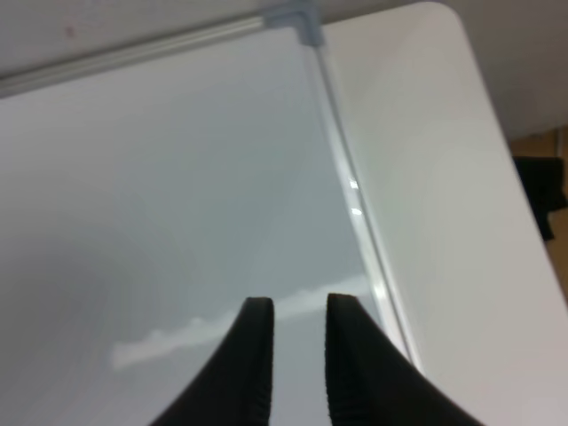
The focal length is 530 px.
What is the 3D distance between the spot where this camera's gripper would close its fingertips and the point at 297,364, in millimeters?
279

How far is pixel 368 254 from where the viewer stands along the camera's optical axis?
0.413 meters

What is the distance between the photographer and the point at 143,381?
1.274ft

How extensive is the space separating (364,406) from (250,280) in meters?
0.332

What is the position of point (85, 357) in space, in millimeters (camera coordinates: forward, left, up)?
(395, 144, -103)

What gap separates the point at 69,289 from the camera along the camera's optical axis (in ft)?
1.350

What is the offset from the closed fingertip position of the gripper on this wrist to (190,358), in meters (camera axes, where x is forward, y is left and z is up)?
(0.273, 0.072, -0.073)

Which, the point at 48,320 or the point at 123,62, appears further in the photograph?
the point at 123,62

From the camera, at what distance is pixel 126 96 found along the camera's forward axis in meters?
0.468

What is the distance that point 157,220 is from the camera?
42.9 centimetres

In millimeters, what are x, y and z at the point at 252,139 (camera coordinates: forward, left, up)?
(449, 25, 64)

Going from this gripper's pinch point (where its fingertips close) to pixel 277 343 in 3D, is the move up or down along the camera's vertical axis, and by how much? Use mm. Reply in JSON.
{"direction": "down", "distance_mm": 63}

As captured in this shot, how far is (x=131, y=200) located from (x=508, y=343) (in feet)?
1.007

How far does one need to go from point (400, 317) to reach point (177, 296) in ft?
0.551

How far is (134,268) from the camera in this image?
41.7cm

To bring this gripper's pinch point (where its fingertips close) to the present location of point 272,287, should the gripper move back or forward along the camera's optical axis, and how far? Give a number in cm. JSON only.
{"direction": "forward", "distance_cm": 28.7}

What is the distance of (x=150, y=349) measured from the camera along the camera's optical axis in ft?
1.298

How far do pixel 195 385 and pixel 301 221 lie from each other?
343 mm

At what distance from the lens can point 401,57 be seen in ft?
1.540

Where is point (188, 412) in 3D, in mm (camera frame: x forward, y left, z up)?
(74, 13, -27)

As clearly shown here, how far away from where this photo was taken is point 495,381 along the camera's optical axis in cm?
37.9

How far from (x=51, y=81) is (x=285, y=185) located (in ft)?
0.748

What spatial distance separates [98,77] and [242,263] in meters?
0.214

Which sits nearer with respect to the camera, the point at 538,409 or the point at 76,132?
the point at 538,409

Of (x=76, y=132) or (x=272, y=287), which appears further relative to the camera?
(x=76, y=132)
